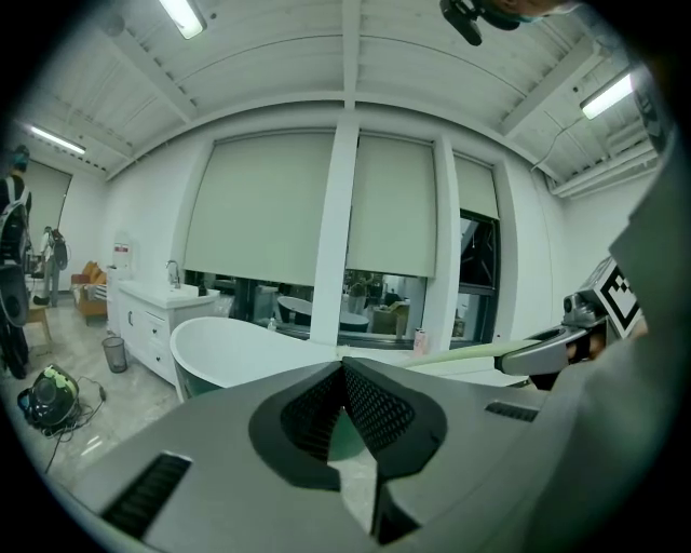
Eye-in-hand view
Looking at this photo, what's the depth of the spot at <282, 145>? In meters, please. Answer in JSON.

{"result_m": 1.300}

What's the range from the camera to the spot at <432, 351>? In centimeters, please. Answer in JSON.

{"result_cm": 117.1}

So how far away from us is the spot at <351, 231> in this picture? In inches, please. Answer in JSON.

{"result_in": 50.9}

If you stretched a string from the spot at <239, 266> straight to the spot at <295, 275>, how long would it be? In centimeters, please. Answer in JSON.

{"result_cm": 53.8}

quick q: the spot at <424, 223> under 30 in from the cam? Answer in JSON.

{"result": false}

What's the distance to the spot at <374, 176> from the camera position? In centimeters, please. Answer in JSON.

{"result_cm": 130.1}

